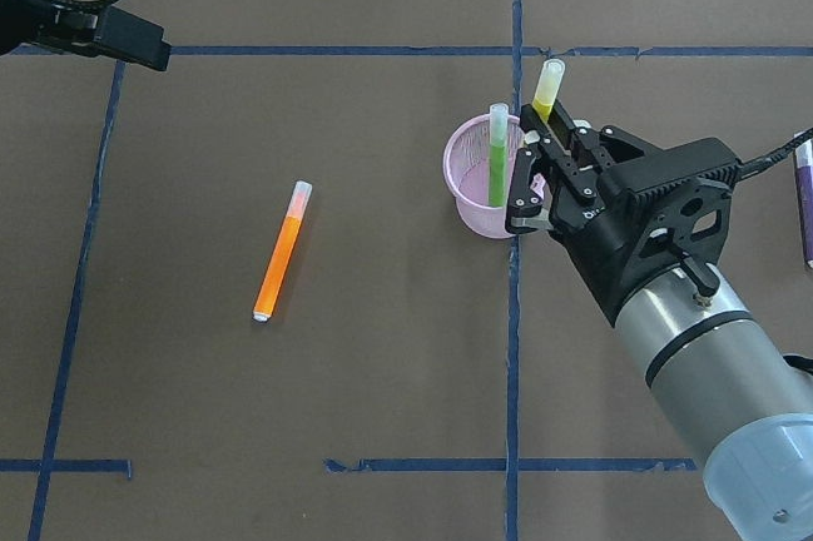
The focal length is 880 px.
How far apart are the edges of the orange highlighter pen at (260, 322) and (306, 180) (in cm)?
13.7
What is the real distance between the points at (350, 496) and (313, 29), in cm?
45.4
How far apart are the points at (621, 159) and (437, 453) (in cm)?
32.0
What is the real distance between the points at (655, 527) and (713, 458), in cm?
31.3
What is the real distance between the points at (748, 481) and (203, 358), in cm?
53.1
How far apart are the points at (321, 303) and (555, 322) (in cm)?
21.6
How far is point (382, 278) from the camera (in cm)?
81.4
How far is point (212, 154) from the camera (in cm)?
85.5
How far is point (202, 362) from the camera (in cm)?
78.8
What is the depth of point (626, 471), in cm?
75.8
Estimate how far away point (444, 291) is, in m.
0.813
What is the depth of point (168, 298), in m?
0.803
